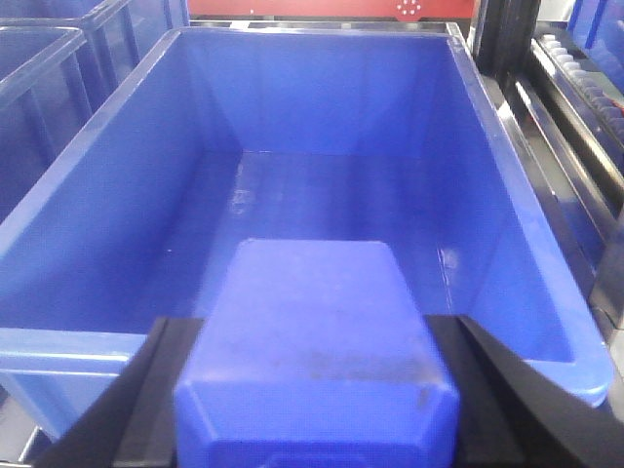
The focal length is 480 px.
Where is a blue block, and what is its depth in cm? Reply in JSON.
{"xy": [315, 370], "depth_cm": 6.9}
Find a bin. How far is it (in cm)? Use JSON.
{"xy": [276, 134], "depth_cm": 66.5}
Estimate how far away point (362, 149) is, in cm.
67.0
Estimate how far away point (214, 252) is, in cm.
52.1
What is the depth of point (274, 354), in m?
0.072
